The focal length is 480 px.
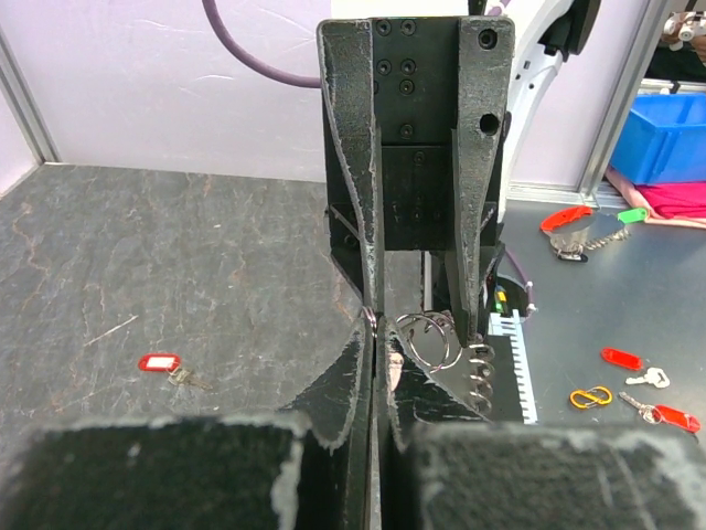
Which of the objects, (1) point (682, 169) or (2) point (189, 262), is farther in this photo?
(1) point (682, 169)

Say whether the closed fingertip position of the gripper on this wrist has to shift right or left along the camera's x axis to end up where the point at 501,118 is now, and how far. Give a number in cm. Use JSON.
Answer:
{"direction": "right", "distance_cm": 4.9}

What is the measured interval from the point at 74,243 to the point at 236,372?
1.206ft

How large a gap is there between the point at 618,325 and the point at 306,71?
611 millimetres

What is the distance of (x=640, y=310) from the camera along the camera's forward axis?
640mm

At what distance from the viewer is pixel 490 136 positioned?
0.177m

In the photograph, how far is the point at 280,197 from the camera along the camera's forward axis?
83.7 cm

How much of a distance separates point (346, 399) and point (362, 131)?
121 mm

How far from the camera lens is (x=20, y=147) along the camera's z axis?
894mm

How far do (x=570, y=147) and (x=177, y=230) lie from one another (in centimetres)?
67.7

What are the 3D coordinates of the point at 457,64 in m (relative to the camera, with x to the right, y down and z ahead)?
(0.041, -0.078, 0.184)

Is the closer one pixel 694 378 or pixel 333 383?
pixel 333 383

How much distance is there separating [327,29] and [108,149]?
88.3cm

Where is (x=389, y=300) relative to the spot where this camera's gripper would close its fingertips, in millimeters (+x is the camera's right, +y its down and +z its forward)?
(45, 30, 508)

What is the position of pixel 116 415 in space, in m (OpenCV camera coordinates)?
(-0.255, 0.163, 0.527)

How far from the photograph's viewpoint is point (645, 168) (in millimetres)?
785

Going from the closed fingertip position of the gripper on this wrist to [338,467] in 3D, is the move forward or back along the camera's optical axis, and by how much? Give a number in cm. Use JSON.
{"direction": "back", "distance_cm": 10.4}

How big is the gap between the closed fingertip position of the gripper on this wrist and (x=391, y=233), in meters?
0.083

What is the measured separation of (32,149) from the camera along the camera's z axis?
0.917 metres

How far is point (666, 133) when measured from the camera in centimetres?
73.8

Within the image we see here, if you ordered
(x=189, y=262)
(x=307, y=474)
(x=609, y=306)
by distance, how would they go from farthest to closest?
1. (x=189, y=262)
2. (x=609, y=306)
3. (x=307, y=474)

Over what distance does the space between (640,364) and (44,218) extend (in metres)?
0.899

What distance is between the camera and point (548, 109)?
2.539ft

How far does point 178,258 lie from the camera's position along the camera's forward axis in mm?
716

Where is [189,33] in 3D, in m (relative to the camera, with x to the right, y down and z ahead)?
(-0.259, -0.367, 0.769)

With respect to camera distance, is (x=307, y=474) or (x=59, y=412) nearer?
(x=307, y=474)

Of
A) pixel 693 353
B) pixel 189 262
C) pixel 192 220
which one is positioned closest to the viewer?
pixel 693 353
